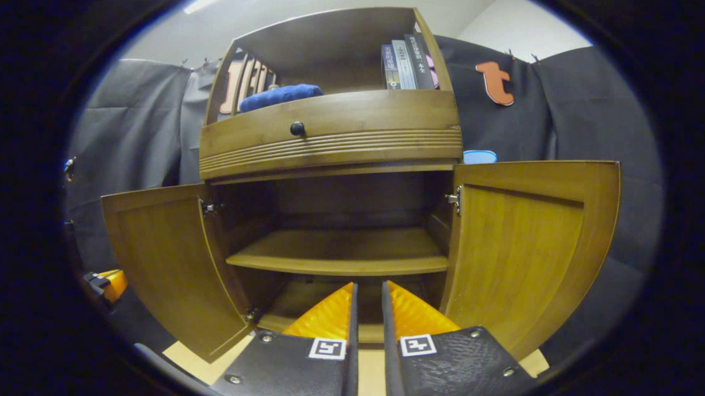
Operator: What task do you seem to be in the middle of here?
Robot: Opening or closing a cabinet, or using its shelves
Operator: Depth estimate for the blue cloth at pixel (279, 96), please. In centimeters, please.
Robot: 33.5 centimetres
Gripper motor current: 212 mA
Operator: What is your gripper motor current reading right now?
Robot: The gripper motor current is 212 mA.
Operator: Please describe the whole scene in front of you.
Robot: A wooden cabinet stands with both lower doors wide open, showing empty shelves, with a closed drawer above them. The open compartment at the top holds some books and a folded blue cloth. Dark curtains hang behind it, and two gripper fingers with orange inner parts reach in from the bottom of the view.
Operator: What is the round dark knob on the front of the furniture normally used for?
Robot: Pulling the drawer open
